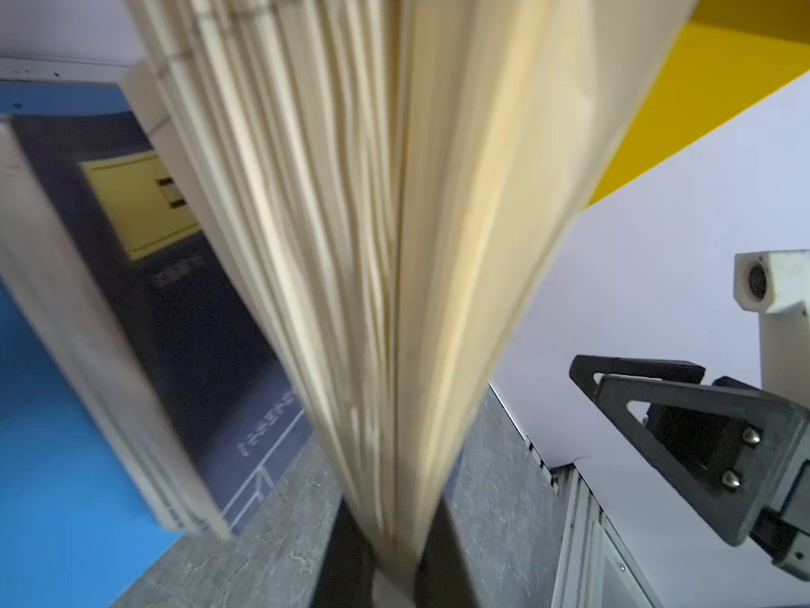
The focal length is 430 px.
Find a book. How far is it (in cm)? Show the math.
Location: (78, 218)
Edge pixels: (16, 115), (258, 505)
Span in the image = sqrt((258 - 16)**2 + (505 - 115)**2) = 459 px
Real span ~ 13.5 cm
Distance = focal length * real span / span in the image = 430 * 13.5 / 459 = 12.6 cm
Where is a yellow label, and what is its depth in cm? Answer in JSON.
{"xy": [133, 186], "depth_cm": 14.5}
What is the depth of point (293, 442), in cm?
17.2
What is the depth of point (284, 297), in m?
0.068
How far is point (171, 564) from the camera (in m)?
0.273
